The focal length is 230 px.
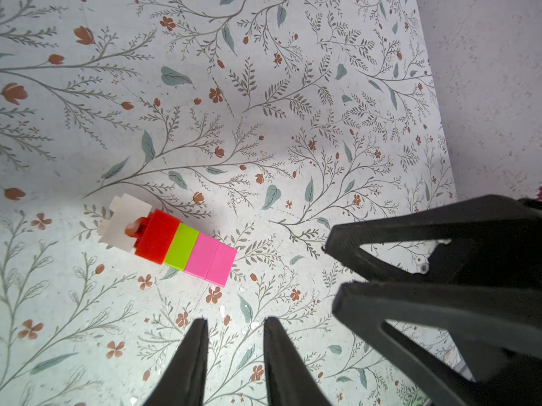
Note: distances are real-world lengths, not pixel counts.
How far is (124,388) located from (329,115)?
1.228ft

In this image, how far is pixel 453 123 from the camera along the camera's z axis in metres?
0.557

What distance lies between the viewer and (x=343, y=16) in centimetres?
38.6

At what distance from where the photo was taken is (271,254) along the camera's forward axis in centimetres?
26.8

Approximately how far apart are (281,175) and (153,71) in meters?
0.174

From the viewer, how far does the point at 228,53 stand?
0.261 metres

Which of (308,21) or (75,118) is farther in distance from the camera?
(308,21)

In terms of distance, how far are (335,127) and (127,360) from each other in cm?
35.8

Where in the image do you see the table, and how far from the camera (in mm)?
[284,105], 301 mm

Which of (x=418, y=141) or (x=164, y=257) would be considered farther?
(x=418, y=141)

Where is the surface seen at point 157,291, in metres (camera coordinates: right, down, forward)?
(-0.104, 0.076, 0.195)

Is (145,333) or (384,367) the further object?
(384,367)

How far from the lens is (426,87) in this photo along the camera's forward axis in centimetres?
51.1

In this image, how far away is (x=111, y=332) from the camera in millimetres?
171

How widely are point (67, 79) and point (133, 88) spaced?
0.052 metres

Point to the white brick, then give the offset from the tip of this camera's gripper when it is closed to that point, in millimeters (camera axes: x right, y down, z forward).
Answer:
(124, 225), offset (-88, -35, 50)

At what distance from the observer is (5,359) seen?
5.33 inches

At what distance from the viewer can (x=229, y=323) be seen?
231mm

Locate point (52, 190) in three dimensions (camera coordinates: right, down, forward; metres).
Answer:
(-0.173, -0.009, 0.158)
